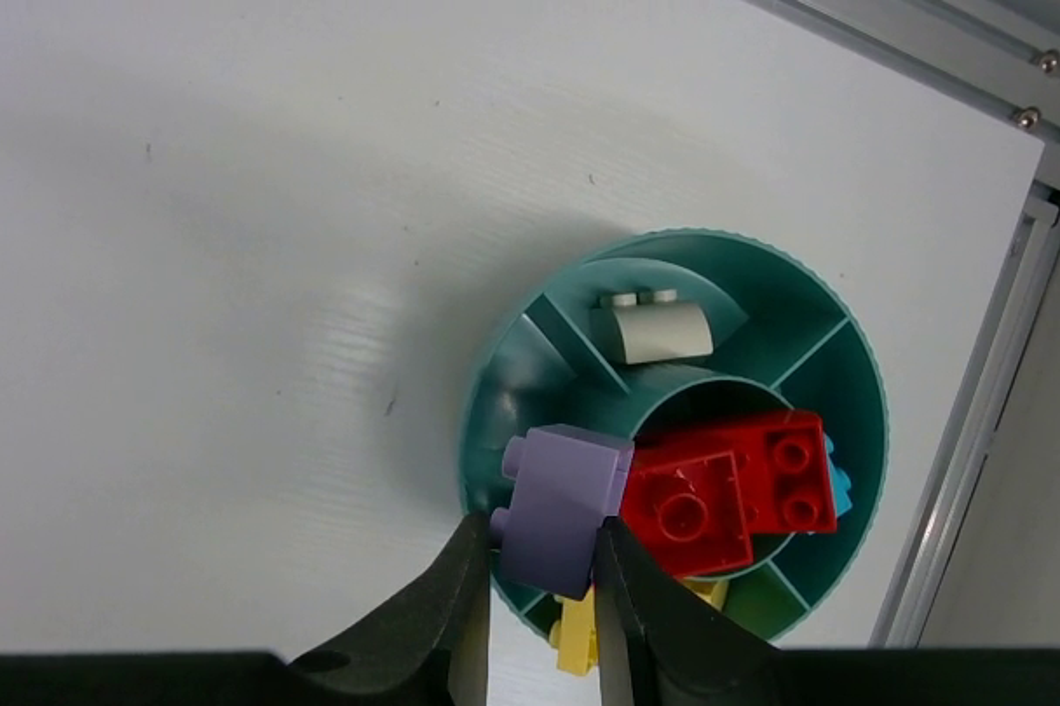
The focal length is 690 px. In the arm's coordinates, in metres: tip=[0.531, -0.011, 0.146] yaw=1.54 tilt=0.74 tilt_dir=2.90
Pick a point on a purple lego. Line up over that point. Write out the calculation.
Purple lego: pixel (569, 471)
Going straight down, the gripper lands at: (543, 526)
Error right in the image ≈ 0.004 m
Error up in the image ≈ 0.014 m
Image right, in the arm's axes = (cos(yaw), sin(yaw)) = (cos(1.54), sin(1.54)) = (0.031, 1.000)
Image up, in the arm's axes = (-sin(yaw), cos(yaw)) = (-1.000, 0.031)
Move = error right × image right + error up × image up = 0.004 × (0.031, 1.000) + 0.014 × (-1.000, 0.031) = (-0.014, 0.004) m
Target = tip + move = (0.531, -0.011) + (-0.014, 0.004) = (0.517, -0.007) m
Length of the move = √((-0.014)² + 0.004²) = 0.015 m
Lined up before moving (within 0.02 m)? 0.015 < 0.02, so yes
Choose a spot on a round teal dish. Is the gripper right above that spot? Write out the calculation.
Round teal dish: pixel (790, 344)
Going straight down, the gripper lands at: (543, 526)
Error right in the image ≈ 0.102 m
Error up in the image ≈ 0.038 m
Image right, in the arm's axes = (cos(yaw), sin(yaw)) = (cos(1.54), sin(1.54)) = (0.031, 1.000)
Image up, in the arm's axes = (-sin(yaw), cos(yaw)) = (-1.000, 0.031)
Move = error right × image right + error up × image up = 0.102 × (0.031, 1.000) + 0.038 × (-1.000, 0.031) = (-0.035, 0.103) m
Target = tip + move = (0.531, -0.011) + (-0.035, 0.103) = (0.496, 0.092) m
Length of the move = √((-0.035)² + 0.103²) = 0.109 m
Lined up (within 0.02 m)? 0.109 ≥ 0.02, so no
